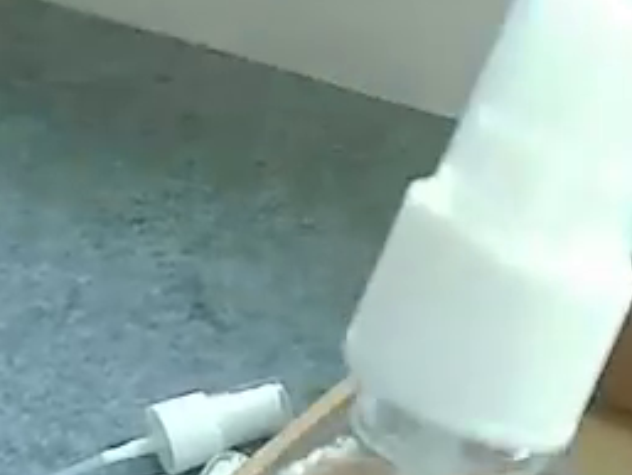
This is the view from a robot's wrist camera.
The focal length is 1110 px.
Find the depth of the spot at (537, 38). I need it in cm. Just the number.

9.1

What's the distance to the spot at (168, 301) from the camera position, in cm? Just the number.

42.5

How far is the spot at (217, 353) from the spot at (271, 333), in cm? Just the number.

2.1

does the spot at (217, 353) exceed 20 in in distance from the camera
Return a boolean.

false

